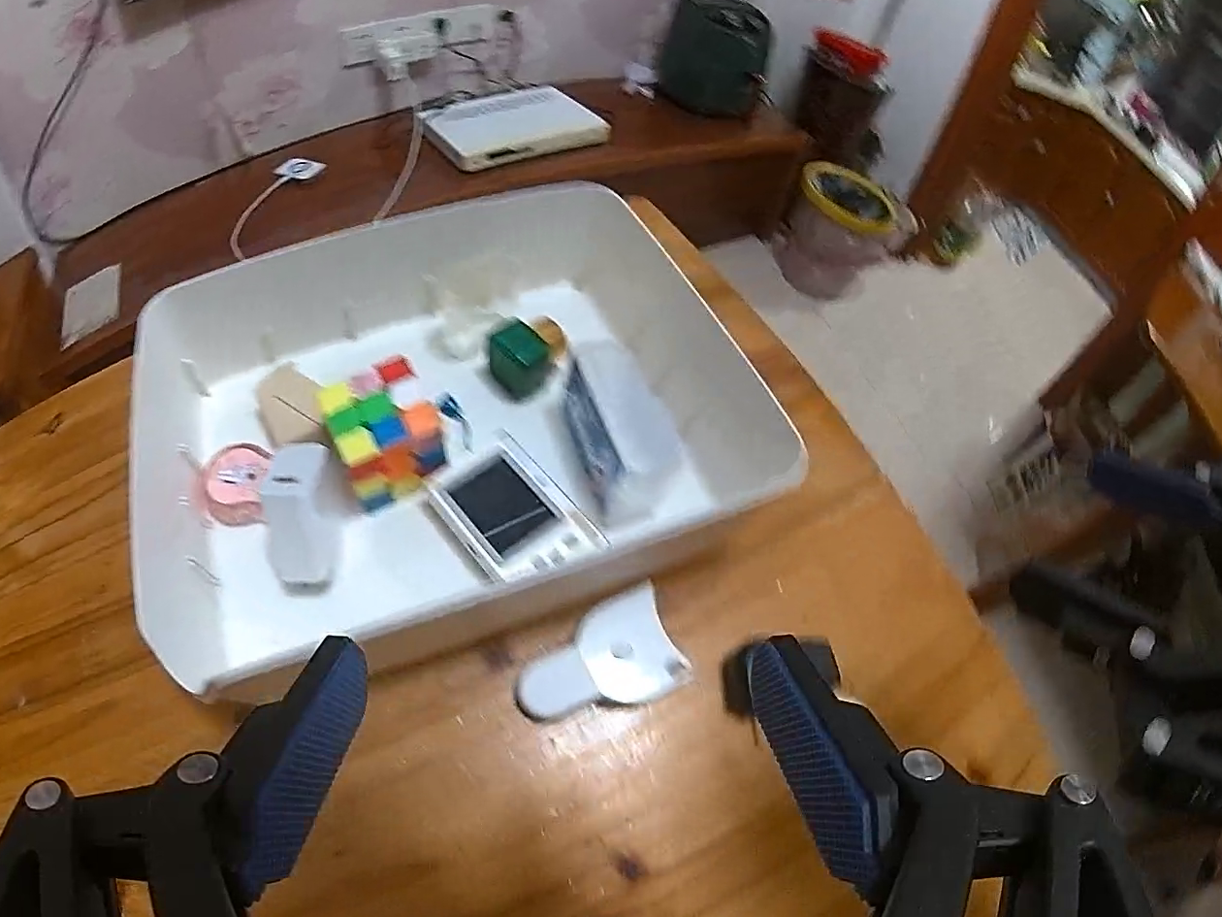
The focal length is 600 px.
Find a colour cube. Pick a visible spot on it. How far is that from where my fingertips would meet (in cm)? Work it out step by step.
Where the fingertips would meet: pixel (553, 642), depth ≈ 13.1 cm
Colour cube: pixel (387, 444), depth ≈ 28.4 cm
Ahead = object depth - fingertip depth = 28.4 - 13.1 = 15.3 cm
Right of the fingertips ≈ -8.1 cm
Down from the fingertips ≈ -5.5 cm
Straight-line distance = sqrt(ahead^2 + right^2 + down^2) = sqrt(15.3^2 + (-8.1)^2 + (-5.5)^2) = 18.2 cm
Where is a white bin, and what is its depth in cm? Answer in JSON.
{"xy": [349, 300], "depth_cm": 35.8}
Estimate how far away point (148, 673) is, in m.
0.265
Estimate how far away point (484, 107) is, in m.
1.035
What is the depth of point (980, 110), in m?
1.093
